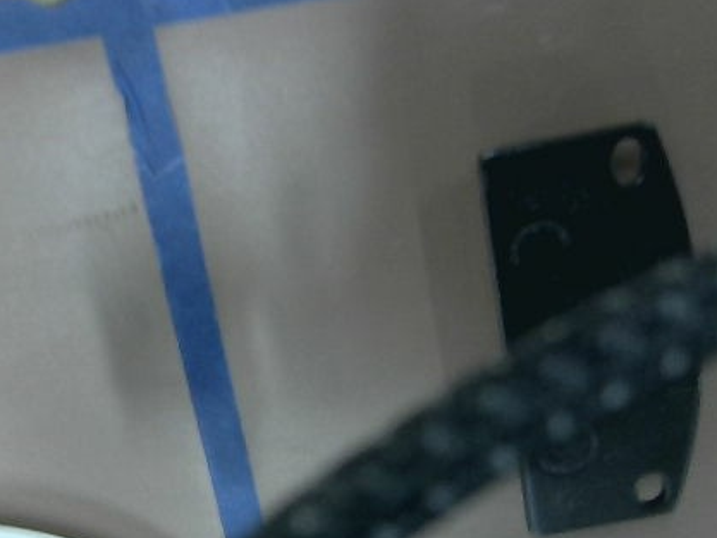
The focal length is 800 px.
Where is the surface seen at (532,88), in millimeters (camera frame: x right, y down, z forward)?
(35, -37, 164)

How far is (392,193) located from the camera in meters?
0.169

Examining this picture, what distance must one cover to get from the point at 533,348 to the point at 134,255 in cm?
8.8

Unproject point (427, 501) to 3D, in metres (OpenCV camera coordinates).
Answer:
(0.016, 0.054, 0.183)

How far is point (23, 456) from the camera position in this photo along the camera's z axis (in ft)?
0.605

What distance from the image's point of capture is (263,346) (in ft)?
0.585

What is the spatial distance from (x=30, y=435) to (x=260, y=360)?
5.7cm

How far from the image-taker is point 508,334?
0.167 metres

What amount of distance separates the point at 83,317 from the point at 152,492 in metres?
0.046

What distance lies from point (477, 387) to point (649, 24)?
0.083 m

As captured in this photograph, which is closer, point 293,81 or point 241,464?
point 293,81

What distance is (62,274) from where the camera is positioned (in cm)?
17.2

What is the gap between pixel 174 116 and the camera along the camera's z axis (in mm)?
163

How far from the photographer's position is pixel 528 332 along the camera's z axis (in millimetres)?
167

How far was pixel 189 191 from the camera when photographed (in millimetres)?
168

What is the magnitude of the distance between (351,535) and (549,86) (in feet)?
0.351

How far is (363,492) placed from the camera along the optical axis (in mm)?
182

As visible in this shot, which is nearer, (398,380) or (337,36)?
(337,36)

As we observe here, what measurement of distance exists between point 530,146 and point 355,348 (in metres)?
0.058

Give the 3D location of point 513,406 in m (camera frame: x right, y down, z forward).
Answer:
(0.034, 0.030, 0.176)
